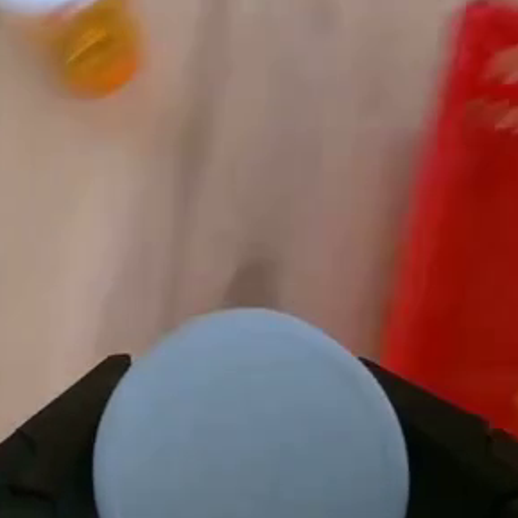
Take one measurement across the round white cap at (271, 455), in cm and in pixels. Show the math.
Actual size ~ 3.6 cm
Opposite edges: (95, 455), (405, 455)
Apparent size = 405 - 95 = 310 px
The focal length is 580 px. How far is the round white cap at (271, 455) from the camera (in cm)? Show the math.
Distance = focal length * actual size / apparent size = 580 * 3.6 / 310 = 6.7 cm
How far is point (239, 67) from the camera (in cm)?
22.5
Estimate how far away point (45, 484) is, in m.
0.062
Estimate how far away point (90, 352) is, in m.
0.214
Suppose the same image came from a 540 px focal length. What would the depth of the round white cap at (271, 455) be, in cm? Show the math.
Distance = focal length * actual size / apparent size = 540 * 3.6 / 310 = 6.3 cm
